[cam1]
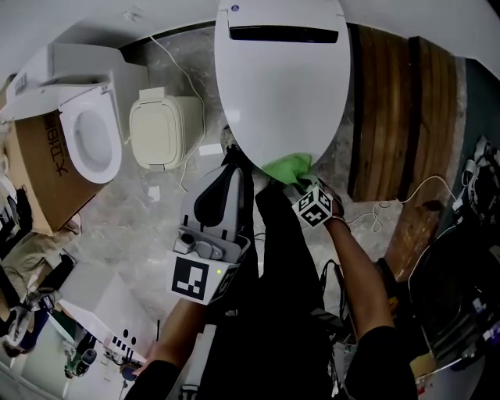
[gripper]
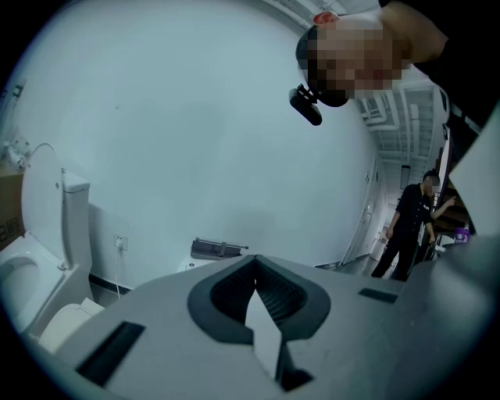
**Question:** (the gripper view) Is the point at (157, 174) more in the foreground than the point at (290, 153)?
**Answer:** yes

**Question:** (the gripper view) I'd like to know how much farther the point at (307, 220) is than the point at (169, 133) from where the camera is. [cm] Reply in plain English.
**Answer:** How much farther the point at (307, 220) is than the point at (169, 133) from the camera: 45.7 cm.

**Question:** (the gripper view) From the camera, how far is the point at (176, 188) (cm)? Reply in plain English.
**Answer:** The distance between the lens and the point at (176, 188) is 46.4 cm.

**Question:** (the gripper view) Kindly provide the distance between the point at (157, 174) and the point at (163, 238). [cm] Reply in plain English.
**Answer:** The distance of the point at (157, 174) from the point at (163, 238) is about 30.4 cm.

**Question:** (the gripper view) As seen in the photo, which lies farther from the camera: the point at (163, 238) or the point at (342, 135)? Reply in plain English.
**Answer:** Of the point at (163, 238) and the point at (342, 135), the one farther from the camera is the point at (342, 135).

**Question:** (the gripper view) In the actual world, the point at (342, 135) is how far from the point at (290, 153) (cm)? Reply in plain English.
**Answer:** A string stretched from the point at (342, 135) to the point at (290, 153) would measure 77.1 cm.

